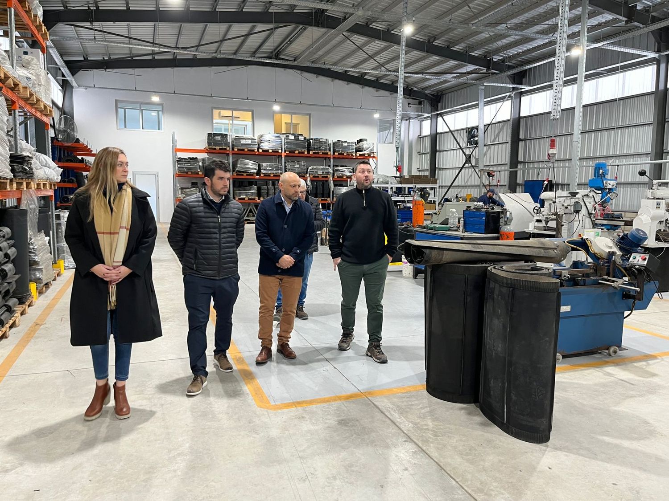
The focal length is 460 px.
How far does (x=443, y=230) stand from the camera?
8.41 meters

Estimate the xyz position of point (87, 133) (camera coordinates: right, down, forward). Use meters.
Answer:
(-10.05, -4.77, 18.89)

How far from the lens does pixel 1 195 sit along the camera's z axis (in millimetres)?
5320

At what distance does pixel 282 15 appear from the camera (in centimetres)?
1562

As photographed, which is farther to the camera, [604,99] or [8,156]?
[604,99]

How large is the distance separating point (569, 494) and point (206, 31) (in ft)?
59.2

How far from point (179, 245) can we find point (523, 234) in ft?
21.3

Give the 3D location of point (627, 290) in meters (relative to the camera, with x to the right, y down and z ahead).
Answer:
(2.86, 0.39, 4.53)

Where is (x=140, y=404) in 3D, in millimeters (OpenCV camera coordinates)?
(-1447, 1146, 3463)

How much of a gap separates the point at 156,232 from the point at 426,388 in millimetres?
2424

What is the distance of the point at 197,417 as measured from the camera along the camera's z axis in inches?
128

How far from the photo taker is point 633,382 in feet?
13.4

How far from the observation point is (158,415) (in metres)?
3.28

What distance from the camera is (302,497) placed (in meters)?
2.43

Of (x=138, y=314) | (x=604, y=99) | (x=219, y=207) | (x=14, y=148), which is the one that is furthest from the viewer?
(x=604, y=99)

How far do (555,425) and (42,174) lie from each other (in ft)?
25.1

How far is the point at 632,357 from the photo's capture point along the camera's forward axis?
4.69 metres

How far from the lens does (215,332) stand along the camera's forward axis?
13.2 feet

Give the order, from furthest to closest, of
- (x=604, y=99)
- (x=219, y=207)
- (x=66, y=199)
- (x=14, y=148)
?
1. (x=604, y=99)
2. (x=66, y=199)
3. (x=14, y=148)
4. (x=219, y=207)

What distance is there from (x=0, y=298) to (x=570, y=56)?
18.6 metres

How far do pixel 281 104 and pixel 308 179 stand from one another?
7.78 meters

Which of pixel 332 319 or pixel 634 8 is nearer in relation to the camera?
pixel 332 319

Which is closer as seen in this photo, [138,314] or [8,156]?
[138,314]
